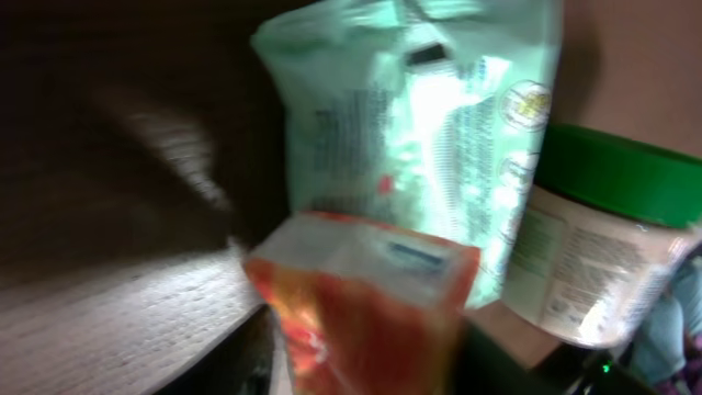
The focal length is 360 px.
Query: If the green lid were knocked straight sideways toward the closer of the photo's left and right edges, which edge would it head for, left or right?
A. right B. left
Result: A.
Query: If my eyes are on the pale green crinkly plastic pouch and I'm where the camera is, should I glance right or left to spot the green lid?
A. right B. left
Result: A.
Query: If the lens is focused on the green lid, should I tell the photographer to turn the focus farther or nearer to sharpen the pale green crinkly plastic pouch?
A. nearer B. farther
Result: A.
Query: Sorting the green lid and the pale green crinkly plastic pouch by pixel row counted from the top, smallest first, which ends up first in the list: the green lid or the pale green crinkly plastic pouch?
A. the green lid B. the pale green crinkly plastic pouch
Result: B.
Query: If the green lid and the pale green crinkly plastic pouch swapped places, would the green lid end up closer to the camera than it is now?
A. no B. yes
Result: B.
